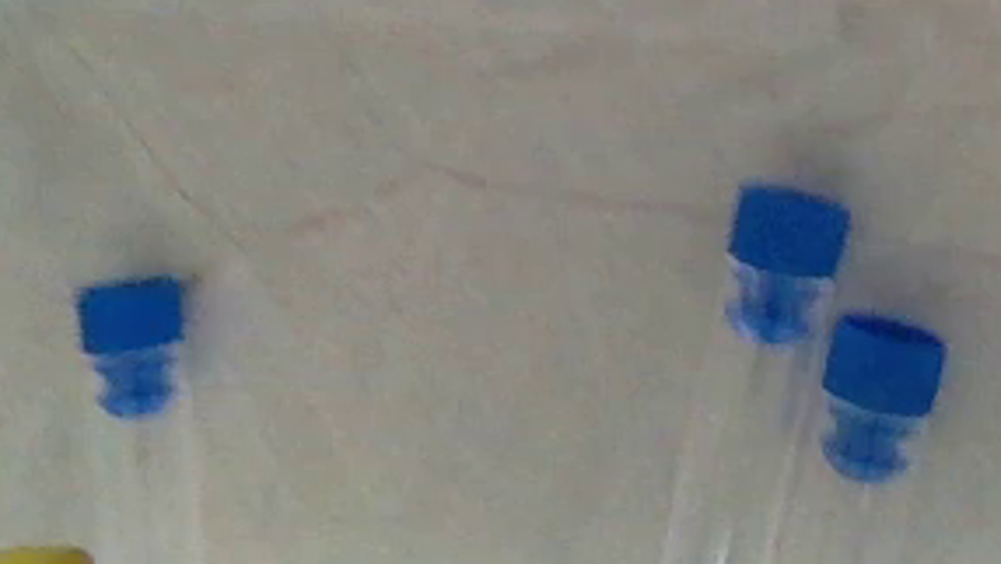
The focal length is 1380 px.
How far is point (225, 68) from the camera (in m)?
0.218
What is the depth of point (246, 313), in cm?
21.9
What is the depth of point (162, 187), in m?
0.222
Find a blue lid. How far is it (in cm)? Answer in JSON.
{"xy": [789, 232], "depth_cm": 18.4}
